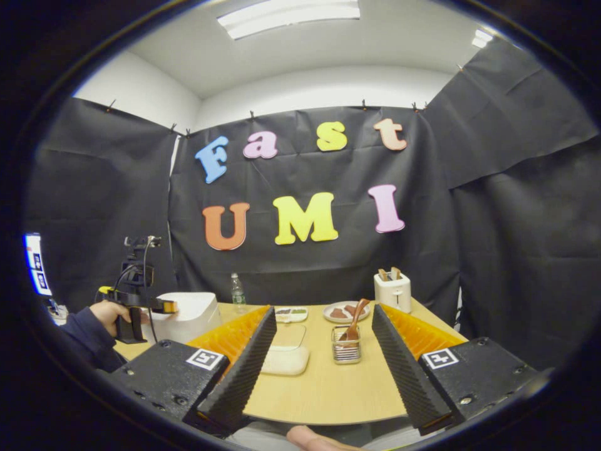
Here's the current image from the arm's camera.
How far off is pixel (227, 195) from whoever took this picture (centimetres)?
117.0 cm, roughly.
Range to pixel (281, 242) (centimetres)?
Roughly 110.0 cm from the viewpoint.
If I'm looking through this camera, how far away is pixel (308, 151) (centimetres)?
Estimated at 114.1 cm.
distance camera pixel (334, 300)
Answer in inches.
39.8 in or so.
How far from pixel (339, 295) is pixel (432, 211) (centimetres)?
I get 76.1 cm.
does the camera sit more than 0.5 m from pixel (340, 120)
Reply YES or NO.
YES
